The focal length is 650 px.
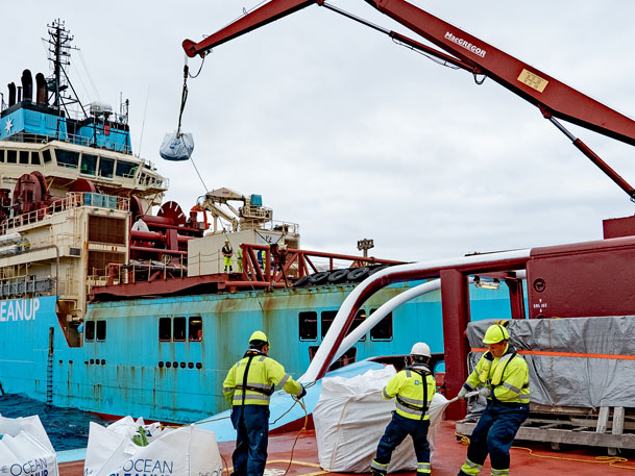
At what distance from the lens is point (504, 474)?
596cm

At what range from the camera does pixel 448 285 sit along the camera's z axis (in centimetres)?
1060

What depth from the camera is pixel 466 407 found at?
32.5ft

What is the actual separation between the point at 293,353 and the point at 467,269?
7.60m

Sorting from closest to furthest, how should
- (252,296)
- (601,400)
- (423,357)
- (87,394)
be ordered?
(423,357) → (601,400) → (252,296) → (87,394)

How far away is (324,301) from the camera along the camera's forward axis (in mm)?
16203

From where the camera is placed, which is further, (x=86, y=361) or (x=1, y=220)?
(x=1, y=220)

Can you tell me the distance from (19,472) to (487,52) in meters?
10.5

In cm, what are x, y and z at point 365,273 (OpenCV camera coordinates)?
(123, 94, 1726)

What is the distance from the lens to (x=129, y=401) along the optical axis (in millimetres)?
20255

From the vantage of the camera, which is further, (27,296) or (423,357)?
(27,296)

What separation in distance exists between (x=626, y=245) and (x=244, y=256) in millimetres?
11893

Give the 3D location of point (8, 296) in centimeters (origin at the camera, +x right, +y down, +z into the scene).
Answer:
(-1243, 234, 2521)

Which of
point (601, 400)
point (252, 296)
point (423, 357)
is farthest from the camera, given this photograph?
point (252, 296)

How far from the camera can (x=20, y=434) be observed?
5.06 meters

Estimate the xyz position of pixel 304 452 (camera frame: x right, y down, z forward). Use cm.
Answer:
(-16, 271, 813)

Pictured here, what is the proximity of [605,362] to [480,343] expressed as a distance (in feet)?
5.54

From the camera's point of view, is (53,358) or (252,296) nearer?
(252,296)

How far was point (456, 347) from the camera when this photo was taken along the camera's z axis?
10.3m

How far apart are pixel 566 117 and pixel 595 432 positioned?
581cm

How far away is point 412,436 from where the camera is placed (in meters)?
6.27

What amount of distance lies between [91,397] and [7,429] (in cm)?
1756

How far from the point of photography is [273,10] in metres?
14.8
